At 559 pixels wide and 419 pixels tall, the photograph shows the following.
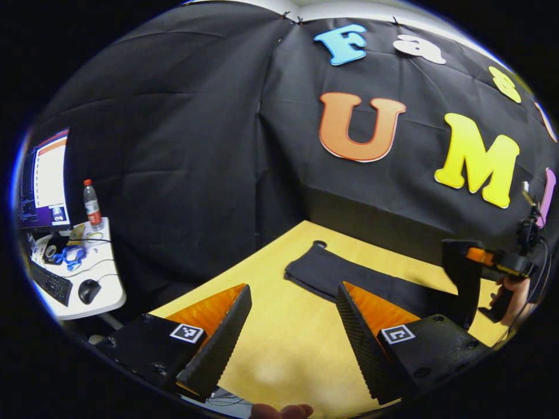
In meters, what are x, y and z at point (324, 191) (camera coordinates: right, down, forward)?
(0.179, -0.081, 0.723)

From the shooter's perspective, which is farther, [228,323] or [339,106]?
[339,106]

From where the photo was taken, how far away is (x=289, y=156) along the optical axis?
2.512 feet

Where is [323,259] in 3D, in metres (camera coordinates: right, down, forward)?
(0.137, 0.182, 0.558)

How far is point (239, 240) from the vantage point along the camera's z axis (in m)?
0.967

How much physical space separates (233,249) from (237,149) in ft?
1.907

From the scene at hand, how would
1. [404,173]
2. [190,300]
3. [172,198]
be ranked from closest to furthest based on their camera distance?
[190,300], [404,173], [172,198]

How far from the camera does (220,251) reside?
3.080ft

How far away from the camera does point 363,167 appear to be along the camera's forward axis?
603mm

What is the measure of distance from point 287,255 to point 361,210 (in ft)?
1.105

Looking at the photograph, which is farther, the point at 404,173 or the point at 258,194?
the point at 258,194

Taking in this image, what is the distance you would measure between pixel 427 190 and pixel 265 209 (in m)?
0.738

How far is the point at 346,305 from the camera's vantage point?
110mm

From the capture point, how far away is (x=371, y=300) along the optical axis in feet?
0.338

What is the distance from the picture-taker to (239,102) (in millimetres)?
704

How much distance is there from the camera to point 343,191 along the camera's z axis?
2.214ft

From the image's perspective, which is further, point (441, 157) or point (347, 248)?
point (347, 248)

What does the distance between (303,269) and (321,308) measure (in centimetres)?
14.5

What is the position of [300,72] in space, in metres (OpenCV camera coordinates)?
(0.068, -0.670, 0.591)

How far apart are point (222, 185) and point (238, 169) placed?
0.115m

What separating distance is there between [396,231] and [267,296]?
1.735 ft

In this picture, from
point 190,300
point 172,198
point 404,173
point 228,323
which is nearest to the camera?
point 228,323

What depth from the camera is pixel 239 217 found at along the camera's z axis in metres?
0.921
